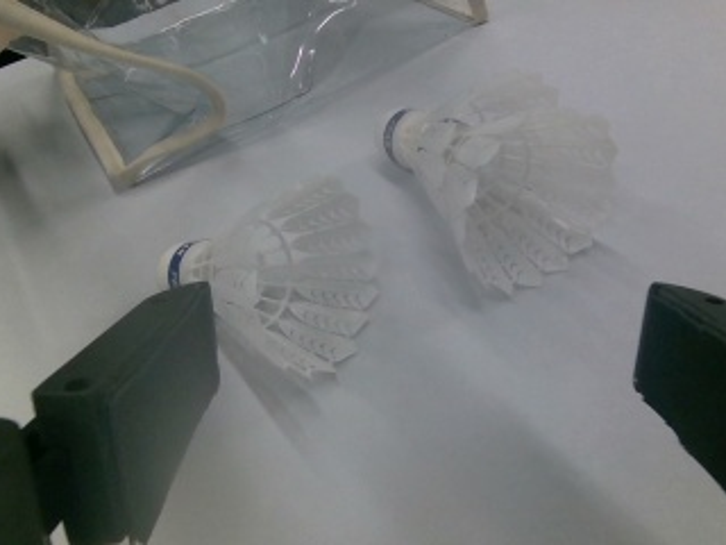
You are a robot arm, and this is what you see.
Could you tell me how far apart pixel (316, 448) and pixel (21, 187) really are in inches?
10

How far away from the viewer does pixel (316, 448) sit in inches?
6

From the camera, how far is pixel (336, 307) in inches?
7

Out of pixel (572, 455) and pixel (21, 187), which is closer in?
pixel (572, 455)

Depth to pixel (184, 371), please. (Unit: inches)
3

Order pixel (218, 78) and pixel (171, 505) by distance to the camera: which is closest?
pixel (171, 505)

